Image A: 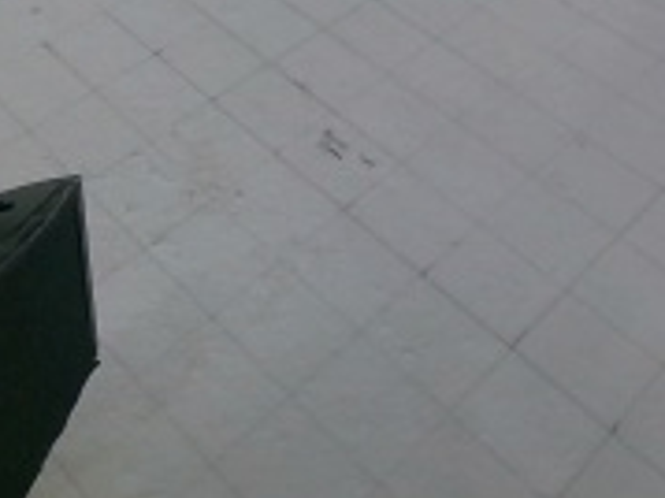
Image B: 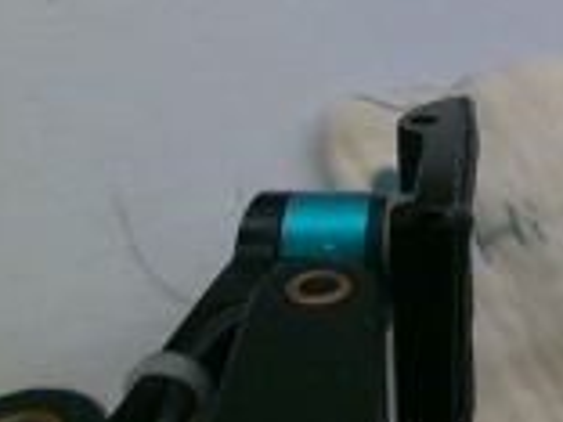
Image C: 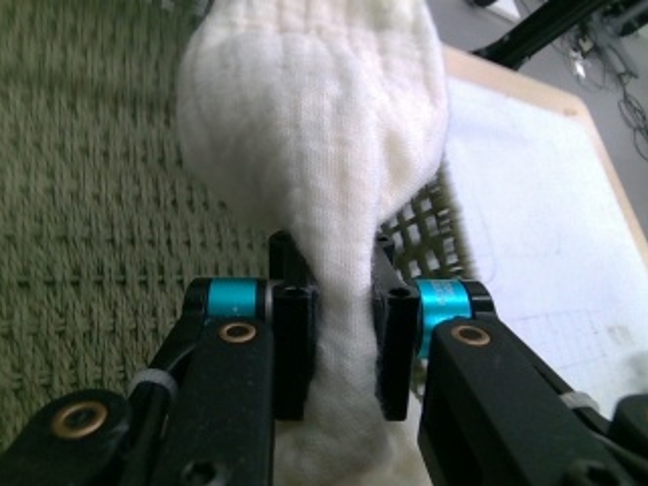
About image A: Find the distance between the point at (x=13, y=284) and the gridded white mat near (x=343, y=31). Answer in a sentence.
I'd say 6.1 inches.
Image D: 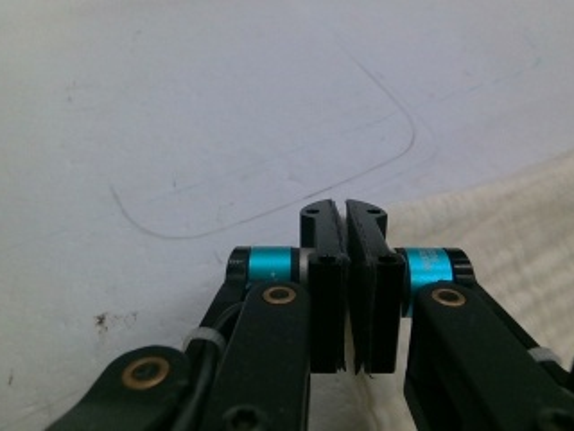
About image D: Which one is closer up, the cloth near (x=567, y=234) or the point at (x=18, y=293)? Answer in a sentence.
The closer one is the point at (x=18, y=293).
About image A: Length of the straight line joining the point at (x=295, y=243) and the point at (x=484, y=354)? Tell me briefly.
roughly 1.9 inches
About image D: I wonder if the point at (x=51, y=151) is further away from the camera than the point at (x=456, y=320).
yes
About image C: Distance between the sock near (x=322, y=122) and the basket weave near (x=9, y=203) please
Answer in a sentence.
That's roughly 6.8 inches.
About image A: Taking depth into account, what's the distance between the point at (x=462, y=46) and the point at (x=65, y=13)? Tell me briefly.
~4.4 inches
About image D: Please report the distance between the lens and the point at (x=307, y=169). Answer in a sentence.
It's roughly 6.8 inches from the lens.
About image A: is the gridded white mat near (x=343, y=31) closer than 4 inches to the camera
no
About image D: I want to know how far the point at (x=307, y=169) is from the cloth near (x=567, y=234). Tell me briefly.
Best guess: 4.7 inches.
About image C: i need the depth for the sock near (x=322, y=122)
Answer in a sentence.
I'd estimate 3.7 inches.
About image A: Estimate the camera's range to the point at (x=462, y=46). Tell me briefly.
Depth: 8.6 inches.
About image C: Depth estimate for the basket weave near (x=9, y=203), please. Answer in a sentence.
It's about 7.5 inches away.
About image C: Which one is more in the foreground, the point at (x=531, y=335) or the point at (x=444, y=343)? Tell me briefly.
The point at (x=444, y=343).
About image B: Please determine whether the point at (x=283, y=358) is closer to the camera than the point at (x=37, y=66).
yes
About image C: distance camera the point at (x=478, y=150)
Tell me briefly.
Around 18.4 inches.
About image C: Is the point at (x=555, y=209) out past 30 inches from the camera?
no
